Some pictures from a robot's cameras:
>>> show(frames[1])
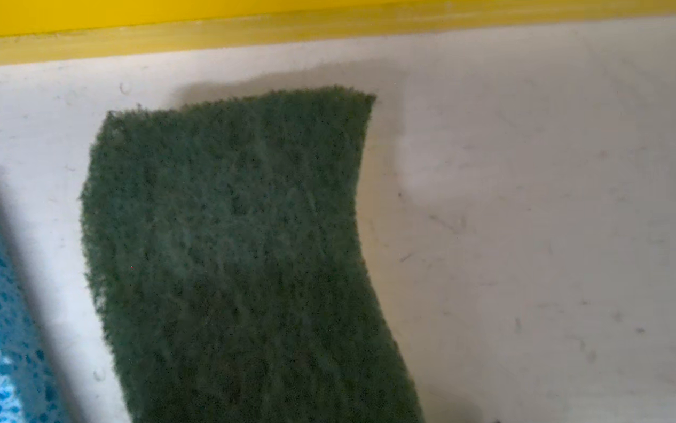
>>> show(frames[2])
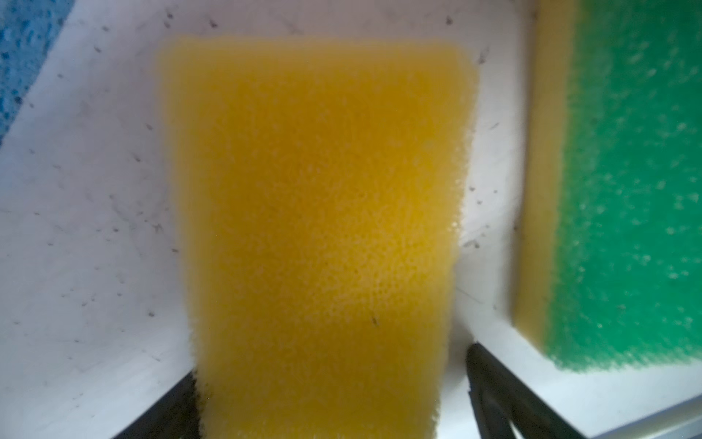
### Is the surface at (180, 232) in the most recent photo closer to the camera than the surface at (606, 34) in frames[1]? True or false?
true

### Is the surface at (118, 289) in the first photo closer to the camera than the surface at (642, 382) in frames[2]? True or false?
true

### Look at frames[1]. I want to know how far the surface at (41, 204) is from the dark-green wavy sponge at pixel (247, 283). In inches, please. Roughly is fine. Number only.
3

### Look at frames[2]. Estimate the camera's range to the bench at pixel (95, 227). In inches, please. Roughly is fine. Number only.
3

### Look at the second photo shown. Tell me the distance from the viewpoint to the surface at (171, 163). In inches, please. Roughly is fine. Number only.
3

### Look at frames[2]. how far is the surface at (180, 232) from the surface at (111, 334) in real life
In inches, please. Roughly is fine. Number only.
2

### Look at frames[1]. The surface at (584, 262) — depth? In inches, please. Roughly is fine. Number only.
4

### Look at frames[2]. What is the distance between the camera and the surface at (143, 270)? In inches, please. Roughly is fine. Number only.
4

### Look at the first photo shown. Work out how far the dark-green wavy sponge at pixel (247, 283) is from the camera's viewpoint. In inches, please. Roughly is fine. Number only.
3

